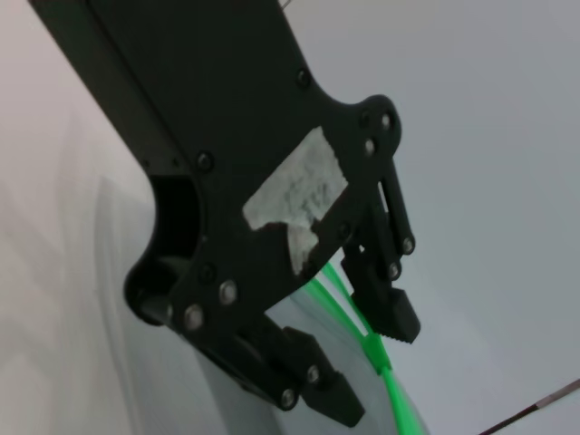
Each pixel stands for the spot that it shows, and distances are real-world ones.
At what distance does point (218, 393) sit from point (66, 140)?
18.9cm

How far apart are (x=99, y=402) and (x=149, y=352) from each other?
0.047 m

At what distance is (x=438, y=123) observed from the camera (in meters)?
0.445

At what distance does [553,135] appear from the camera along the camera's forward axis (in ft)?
1.312

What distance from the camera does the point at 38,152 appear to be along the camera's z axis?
1.087 ft

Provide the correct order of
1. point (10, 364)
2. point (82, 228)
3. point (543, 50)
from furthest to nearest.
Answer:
point (543, 50) > point (82, 228) > point (10, 364)

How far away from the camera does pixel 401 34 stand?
1.545 feet

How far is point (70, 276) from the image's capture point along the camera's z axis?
0.289 m

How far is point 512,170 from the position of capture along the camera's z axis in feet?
1.348

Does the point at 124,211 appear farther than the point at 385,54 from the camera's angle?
No

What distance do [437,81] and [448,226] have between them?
12.0cm

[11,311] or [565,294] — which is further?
[565,294]

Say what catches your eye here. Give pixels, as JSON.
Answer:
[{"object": "zipper", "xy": [399, 402]}]

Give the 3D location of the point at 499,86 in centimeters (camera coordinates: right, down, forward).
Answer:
(15.6, -10.2, 42.5)

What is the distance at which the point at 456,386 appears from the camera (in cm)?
41.1

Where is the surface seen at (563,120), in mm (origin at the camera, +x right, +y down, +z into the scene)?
(192, -70, 398)

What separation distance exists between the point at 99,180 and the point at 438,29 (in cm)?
29.4

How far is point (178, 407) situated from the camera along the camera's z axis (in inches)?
11.41
